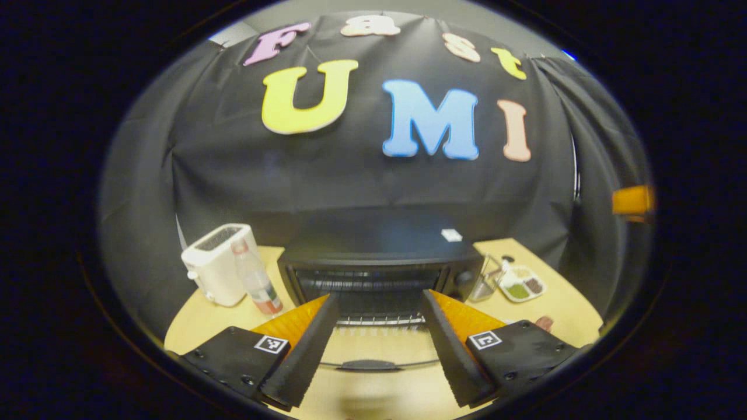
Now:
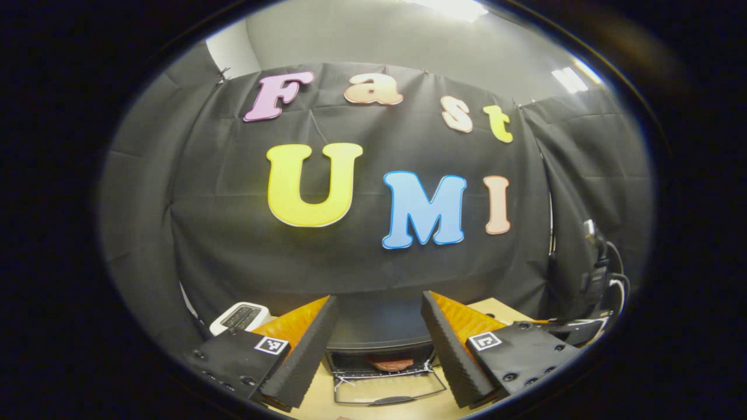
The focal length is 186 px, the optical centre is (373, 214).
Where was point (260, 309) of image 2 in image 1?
[242, 227]
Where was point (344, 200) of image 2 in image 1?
[337, 104]
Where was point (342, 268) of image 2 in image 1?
[337, 179]
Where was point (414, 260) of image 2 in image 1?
[420, 173]
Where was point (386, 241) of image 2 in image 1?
[387, 146]
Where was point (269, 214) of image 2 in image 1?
[262, 128]
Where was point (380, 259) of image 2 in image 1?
[380, 169]
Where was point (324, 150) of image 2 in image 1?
[319, 68]
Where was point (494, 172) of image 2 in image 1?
[509, 99]
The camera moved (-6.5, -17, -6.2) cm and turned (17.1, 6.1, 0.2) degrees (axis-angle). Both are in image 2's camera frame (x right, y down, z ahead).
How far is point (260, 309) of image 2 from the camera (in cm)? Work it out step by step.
Same point in image 1: (242, 227)
Lens distortion: too large to triangulate
Depth by eye ≈ 42.8 cm
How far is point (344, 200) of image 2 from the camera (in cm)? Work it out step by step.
Same point in image 1: (337, 104)
Lens distortion: too large to triangulate
Depth by eye ≈ 63.0 cm
